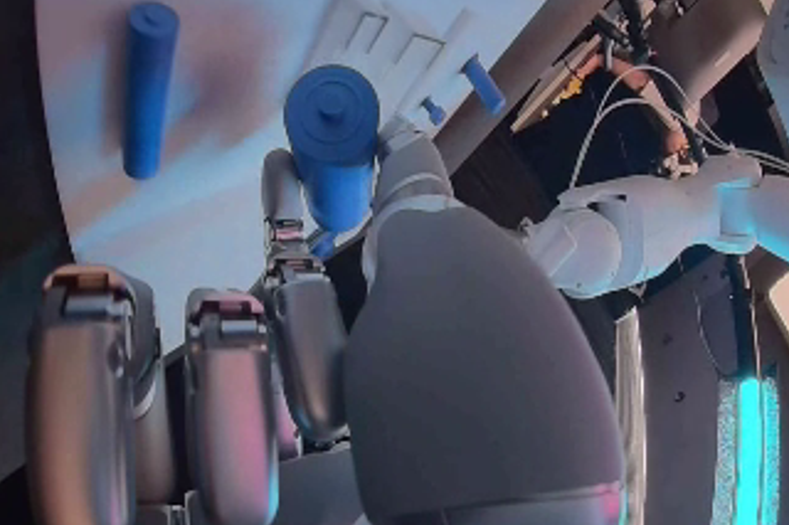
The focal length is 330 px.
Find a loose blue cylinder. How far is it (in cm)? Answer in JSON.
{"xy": [146, 85], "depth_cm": 7.8}
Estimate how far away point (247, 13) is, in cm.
10.1
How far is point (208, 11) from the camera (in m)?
0.090
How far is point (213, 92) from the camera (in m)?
0.119
